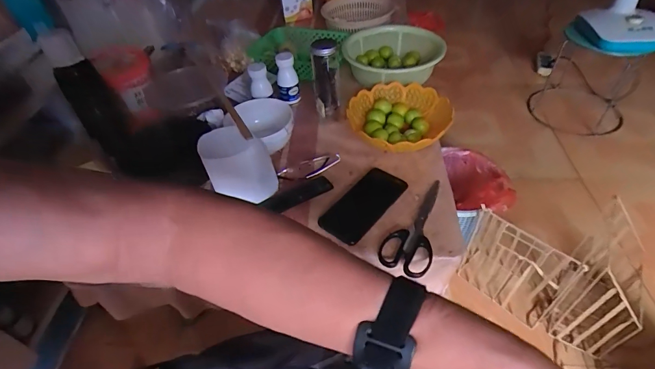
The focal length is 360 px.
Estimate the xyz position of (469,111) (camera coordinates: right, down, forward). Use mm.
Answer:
(546, -282, 1398)

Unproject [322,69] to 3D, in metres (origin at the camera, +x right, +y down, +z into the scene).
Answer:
(-0.011, -0.232, 0.725)

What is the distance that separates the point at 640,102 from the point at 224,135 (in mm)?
1599

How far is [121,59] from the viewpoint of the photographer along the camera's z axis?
0.778 meters

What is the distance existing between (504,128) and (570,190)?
403 mm

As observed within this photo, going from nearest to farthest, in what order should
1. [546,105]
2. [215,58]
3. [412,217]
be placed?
1. [412,217]
2. [215,58]
3. [546,105]

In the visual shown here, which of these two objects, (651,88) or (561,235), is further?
(651,88)

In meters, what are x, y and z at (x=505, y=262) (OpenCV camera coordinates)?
(0.469, 0.204, 0.957)

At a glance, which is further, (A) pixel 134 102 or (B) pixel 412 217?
(A) pixel 134 102

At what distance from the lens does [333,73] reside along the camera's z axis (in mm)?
689

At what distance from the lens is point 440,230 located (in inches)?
22.02

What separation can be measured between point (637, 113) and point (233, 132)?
154.2 centimetres

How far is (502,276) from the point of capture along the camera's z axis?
97.1cm

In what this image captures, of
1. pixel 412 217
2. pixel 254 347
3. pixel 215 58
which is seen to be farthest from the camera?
pixel 215 58

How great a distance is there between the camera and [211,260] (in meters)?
0.248

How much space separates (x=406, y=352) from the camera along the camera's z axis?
0.217 metres

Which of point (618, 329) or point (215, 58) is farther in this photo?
point (215, 58)

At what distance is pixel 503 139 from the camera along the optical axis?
54.50 inches

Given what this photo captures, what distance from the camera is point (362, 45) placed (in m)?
0.927

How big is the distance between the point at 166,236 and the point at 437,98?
629 millimetres

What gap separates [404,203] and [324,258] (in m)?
0.398

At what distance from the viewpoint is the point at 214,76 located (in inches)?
34.96

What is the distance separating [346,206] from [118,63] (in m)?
0.590
